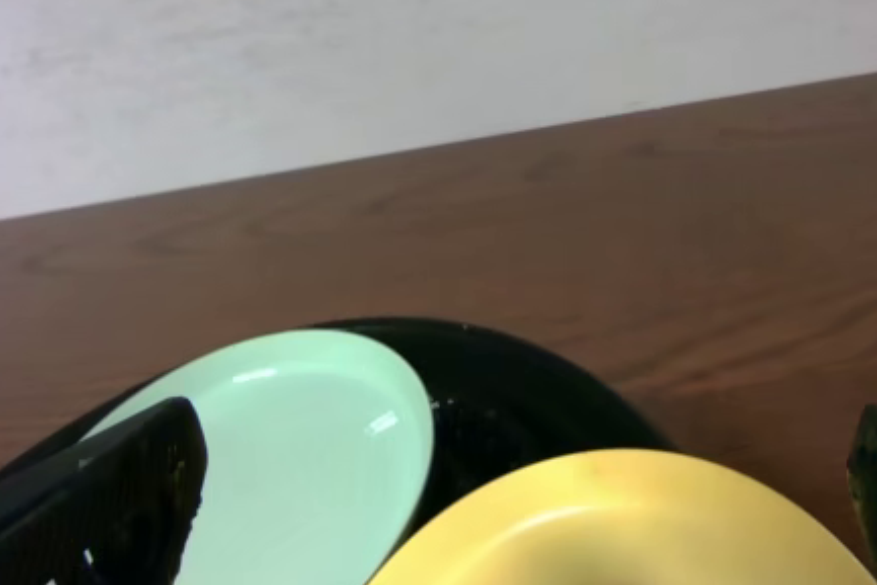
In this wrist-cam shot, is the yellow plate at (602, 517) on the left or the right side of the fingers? Right.
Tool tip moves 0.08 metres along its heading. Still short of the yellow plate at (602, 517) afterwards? Yes.
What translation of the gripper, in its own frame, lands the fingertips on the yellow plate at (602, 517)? 0.031 metres right, 0.132 metres down and 0.105 metres forward.
